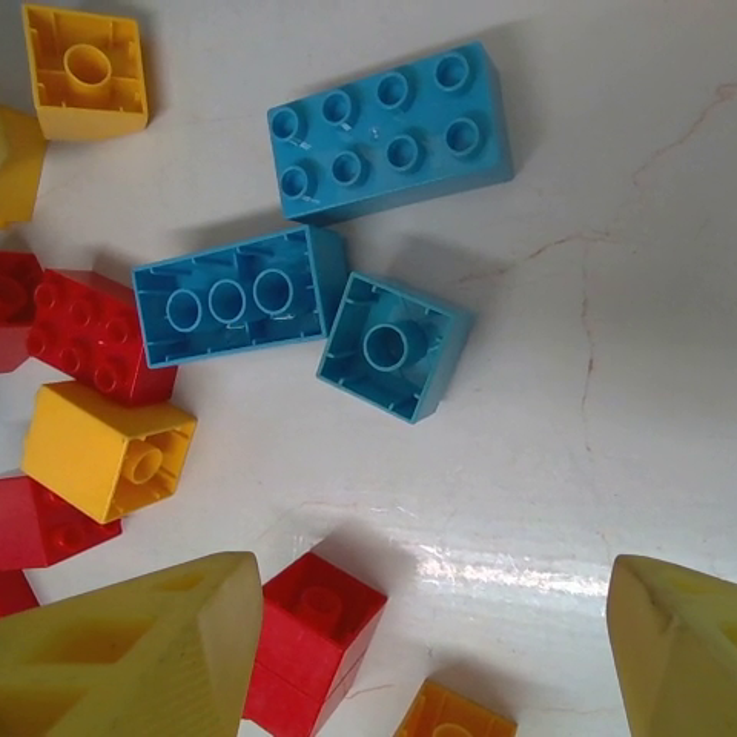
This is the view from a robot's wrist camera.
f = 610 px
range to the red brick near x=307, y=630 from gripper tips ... 4 in.
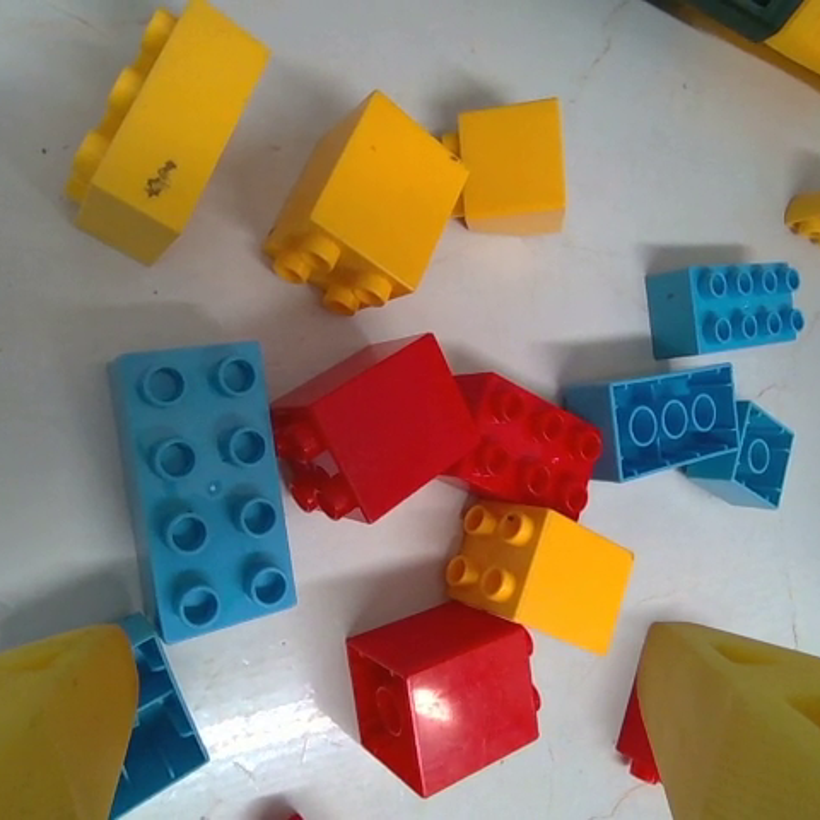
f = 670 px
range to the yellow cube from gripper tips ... 4 in.
